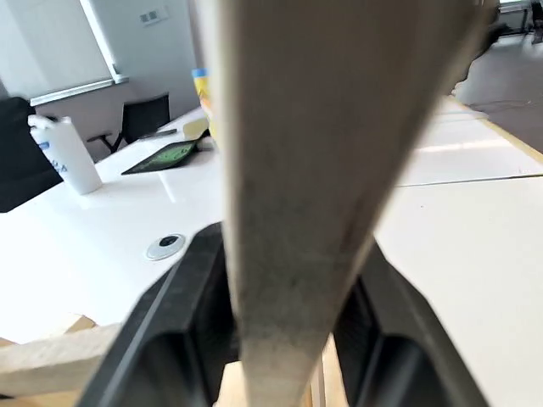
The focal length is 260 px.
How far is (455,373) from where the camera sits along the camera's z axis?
4.6cm

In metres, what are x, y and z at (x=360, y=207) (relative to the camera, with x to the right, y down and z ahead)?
(0.015, -0.001, 0.047)

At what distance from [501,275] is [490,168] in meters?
0.22

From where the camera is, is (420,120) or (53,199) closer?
(420,120)

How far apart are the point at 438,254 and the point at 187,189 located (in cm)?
45.2

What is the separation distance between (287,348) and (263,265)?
2.8cm

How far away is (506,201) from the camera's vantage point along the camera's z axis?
0.31m

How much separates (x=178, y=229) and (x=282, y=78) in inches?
15.86

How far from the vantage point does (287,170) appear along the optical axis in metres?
0.04

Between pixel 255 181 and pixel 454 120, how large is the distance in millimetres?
679

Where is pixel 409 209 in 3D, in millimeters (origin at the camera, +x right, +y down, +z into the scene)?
(171, -7, 334)

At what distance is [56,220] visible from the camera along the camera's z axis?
53.0cm

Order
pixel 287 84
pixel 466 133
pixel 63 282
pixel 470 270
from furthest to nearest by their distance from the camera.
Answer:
pixel 466 133, pixel 63 282, pixel 470 270, pixel 287 84

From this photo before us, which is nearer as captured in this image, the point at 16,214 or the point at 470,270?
the point at 470,270

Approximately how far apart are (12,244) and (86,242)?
0.599 ft

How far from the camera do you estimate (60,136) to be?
0.60 meters

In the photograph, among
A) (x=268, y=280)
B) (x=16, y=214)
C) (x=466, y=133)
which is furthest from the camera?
(x=16, y=214)

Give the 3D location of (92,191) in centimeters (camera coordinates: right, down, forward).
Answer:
(-45.8, -5.9, 64.1)

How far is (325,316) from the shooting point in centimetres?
6.1

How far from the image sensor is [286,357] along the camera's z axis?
0.07 metres

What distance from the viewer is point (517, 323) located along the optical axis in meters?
0.19

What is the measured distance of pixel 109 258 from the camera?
375mm

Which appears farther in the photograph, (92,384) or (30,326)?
(30,326)
